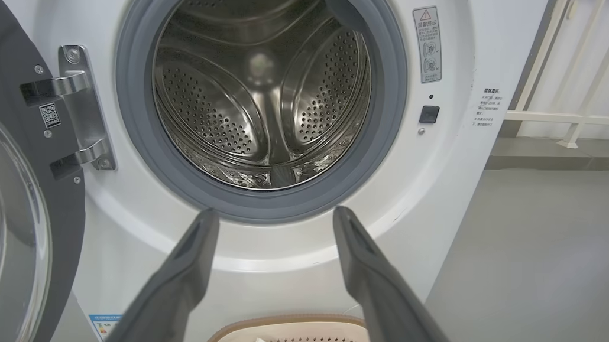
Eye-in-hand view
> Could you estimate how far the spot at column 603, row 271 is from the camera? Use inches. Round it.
The depth is 36 inches.
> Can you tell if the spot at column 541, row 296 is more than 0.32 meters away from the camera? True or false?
True
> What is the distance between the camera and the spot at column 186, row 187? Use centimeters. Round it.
Close to 37 centimeters.
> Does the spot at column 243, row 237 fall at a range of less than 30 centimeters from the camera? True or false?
False
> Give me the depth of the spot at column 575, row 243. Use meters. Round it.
I'd estimate 1.02 meters.
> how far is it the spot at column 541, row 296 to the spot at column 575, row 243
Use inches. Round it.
approx 16 inches
